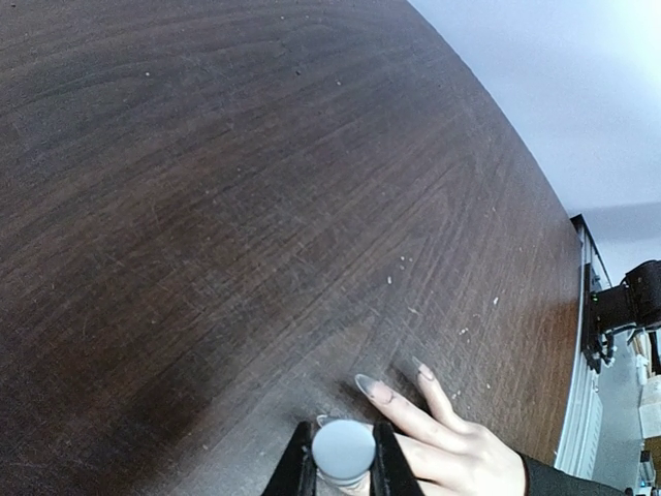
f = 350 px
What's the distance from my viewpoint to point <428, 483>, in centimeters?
The depth is 15.1 centimeters.
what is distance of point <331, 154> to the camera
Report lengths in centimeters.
22.0 centimeters or so.
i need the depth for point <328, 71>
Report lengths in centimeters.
Close to 25.3 centimeters.
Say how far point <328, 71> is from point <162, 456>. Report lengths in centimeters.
Roughly 27.6 centimeters.
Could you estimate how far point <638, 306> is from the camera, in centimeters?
35.6 centimeters or so.
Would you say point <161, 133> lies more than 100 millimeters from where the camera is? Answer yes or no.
Yes
